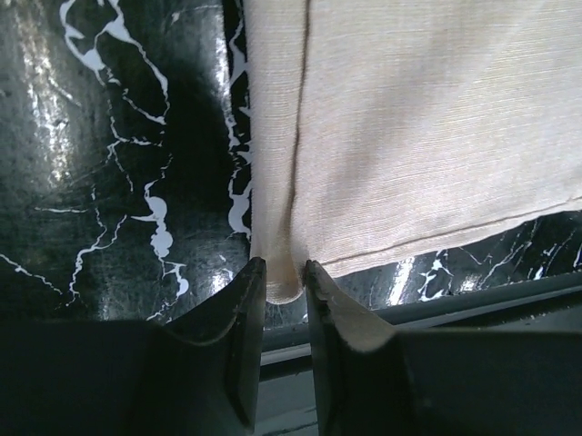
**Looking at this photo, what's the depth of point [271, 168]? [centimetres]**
14.3 cm.

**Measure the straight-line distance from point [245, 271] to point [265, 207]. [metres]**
0.035 m.

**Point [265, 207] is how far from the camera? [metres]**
0.150 m.

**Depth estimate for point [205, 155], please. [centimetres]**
13.5 cm.

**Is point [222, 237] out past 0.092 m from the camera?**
Yes.

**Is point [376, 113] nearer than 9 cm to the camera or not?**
No.

